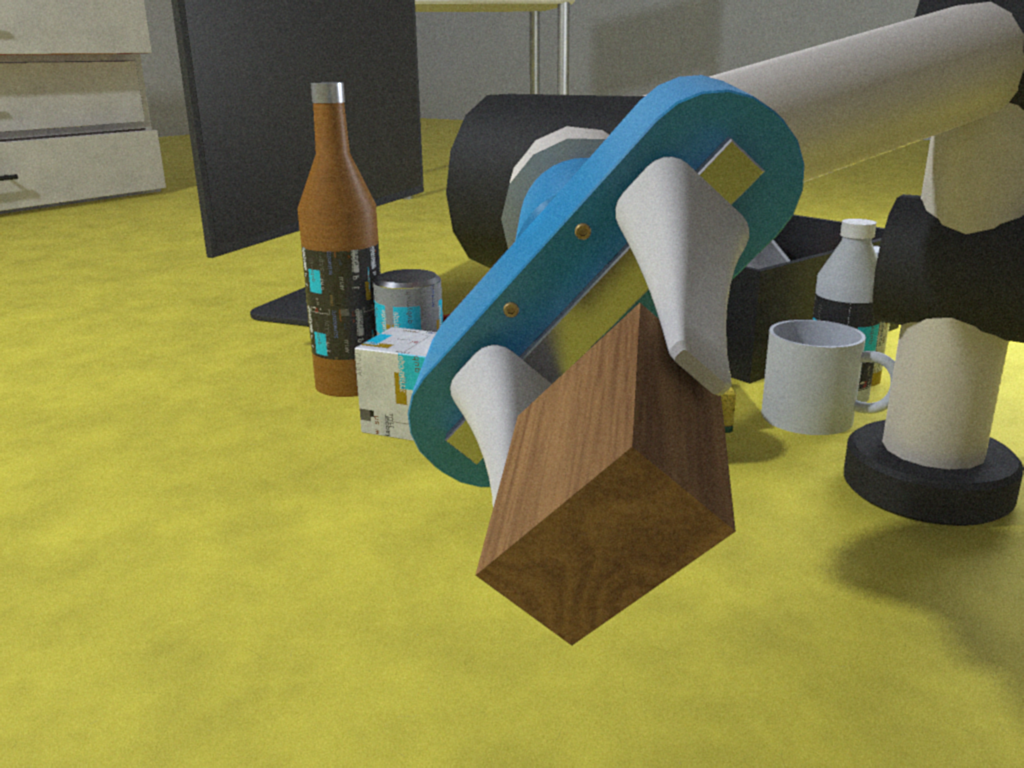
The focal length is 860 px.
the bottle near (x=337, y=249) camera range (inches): 32.5
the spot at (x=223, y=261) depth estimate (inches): 57.8
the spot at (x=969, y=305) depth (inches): 23.1
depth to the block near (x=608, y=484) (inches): 6.0
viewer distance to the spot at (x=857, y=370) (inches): 30.4
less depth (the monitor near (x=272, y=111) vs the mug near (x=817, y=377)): mug
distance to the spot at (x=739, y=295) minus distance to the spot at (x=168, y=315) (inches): -11.0
